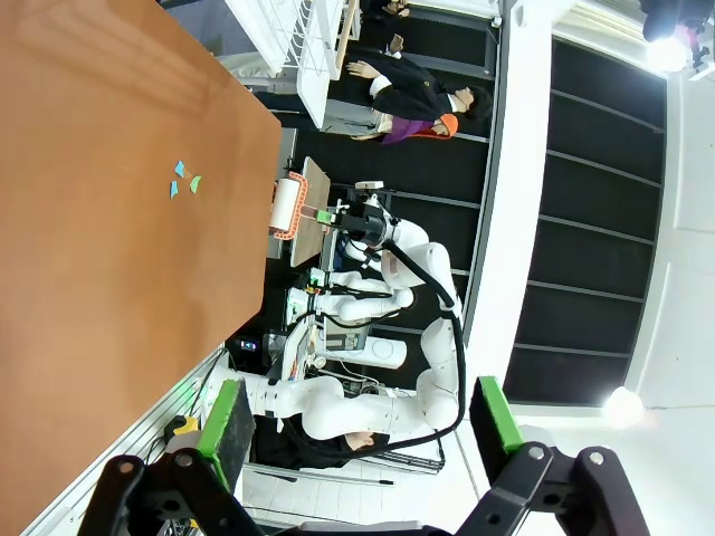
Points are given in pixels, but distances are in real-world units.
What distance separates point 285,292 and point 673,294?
12.340 feet

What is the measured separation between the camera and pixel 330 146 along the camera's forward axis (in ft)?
12.624

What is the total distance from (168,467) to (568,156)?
4.273 m

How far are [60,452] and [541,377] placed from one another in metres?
4.437

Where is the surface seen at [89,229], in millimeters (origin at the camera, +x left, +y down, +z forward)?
(301, -50, 385)

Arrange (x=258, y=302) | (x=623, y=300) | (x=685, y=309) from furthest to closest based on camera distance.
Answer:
(x=623, y=300) > (x=685, y=309) > (x=258, y=302)

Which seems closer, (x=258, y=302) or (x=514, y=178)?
(x=258, y=302)

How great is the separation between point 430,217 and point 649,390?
9.852 ft

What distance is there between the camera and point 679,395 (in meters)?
2.819

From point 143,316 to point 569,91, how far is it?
4297 millimetres

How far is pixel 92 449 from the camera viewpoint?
399 mm

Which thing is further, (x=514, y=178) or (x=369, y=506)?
(x=514, y=178)

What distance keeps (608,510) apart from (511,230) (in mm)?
3882

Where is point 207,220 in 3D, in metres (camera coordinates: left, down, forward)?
(0.287, -0.102, 0.736)

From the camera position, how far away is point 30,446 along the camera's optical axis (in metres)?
0.285

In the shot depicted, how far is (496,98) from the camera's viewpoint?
3.631 meters

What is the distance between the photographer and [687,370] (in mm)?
2794

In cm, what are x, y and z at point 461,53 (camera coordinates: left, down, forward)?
(-107.8, -227.6, 365.2)

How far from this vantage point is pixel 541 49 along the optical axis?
129.99 inches

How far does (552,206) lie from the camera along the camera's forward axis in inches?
145.14

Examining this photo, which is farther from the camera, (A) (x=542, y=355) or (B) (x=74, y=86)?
(A) (x=542, y=355)

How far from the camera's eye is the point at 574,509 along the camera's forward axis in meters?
0.099

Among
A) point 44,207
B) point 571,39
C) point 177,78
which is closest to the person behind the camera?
point 44,207
